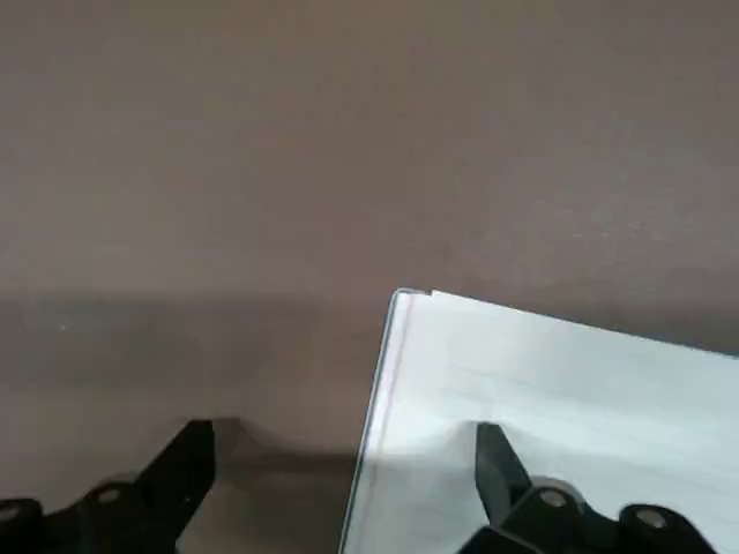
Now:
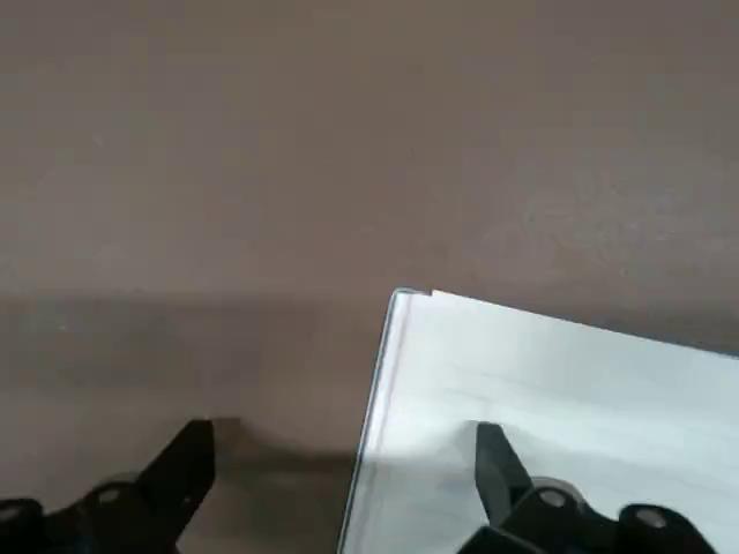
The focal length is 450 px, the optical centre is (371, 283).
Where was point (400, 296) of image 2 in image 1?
[400, 296]
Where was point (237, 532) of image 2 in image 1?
[237, 532]
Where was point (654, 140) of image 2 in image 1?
[656, 139]
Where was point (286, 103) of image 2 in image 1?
[287, 102]
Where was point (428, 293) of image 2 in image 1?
[429, 293]
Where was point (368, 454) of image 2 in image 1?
[369, 454]
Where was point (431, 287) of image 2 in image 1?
[431, 288]
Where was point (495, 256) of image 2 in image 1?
[497, 256]
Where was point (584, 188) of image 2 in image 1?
[586, 188]
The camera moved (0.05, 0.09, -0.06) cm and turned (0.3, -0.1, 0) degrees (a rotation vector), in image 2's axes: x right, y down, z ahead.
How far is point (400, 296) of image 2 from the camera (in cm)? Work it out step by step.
Match in image 1: (400, 296)
Lens distortion: small
With the camera's turn undone = (400, 296) rotated by (-0.3, 0.1, 0) degrees = (401, 298)
Disparity in y = 298 - 296 = 2 px, too small to triangulate
Depth: about 14.5 cm
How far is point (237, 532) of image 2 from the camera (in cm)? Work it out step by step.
Match in image 1: (237, 532)
Lens distortion: small
With the camera's turn undone = (237, 532) rotated by (-0.3, 0.1, 0) degrees = (237, 535)
Disparity in y = 535 - 532 = 3 px, too small to triangulate
Depth: about 15.1 cm
